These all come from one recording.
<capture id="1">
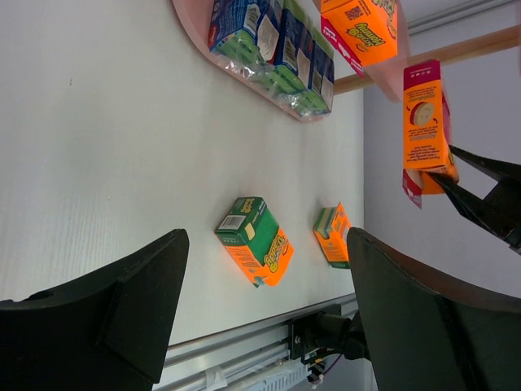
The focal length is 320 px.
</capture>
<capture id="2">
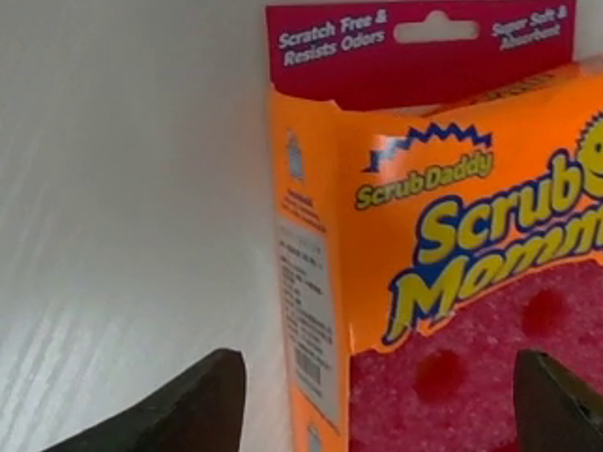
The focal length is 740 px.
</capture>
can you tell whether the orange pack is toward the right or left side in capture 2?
right
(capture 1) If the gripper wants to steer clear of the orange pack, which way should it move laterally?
left
